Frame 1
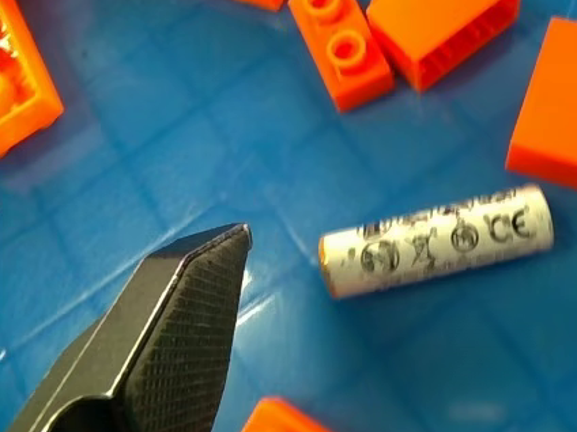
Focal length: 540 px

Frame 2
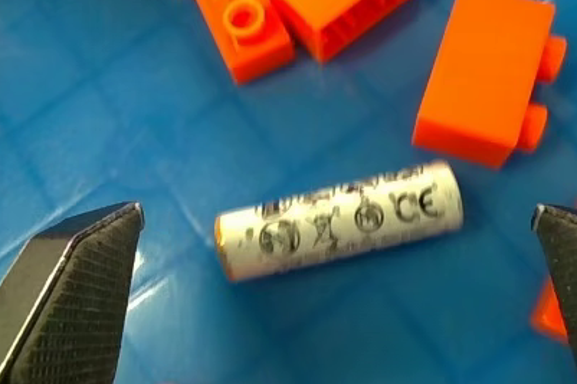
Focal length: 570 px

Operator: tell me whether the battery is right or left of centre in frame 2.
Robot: right
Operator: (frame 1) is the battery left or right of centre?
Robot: right
